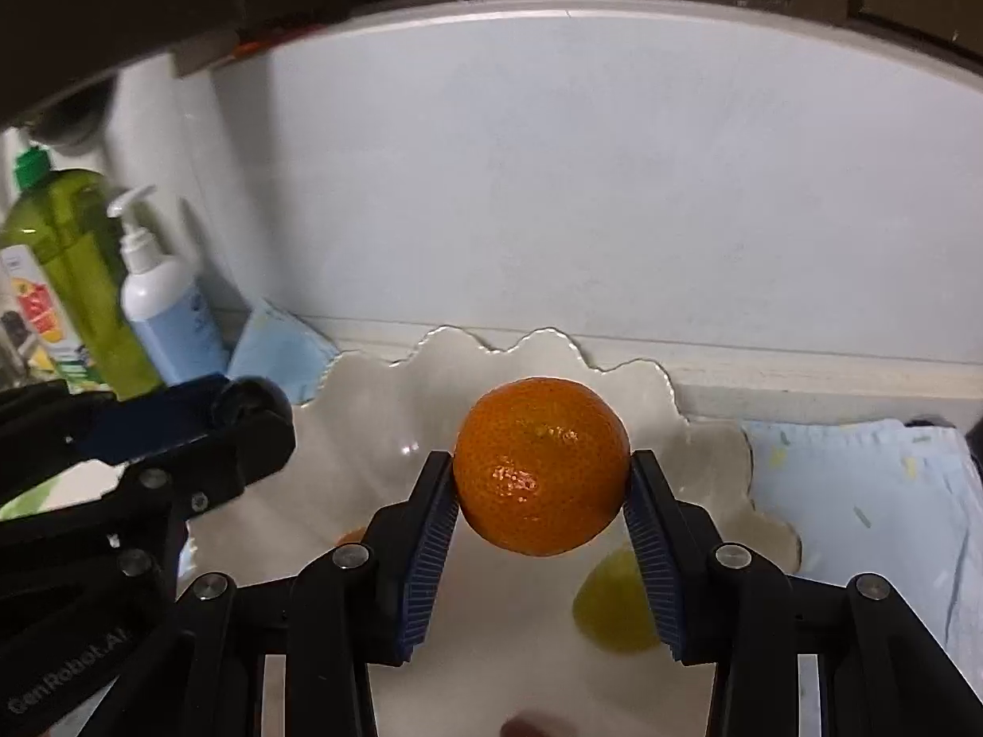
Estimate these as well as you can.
Do you know how wide the orange located at (540, 452) is?
=> 41 mm.
What depth would a depth sensor at the camera report for the green fruit located at (610, 606)?
=> 181 mm.
Farther one, the orange located at (540, 452) or the light blue cloth located at (278, 348)?
=> The light blue cloth.
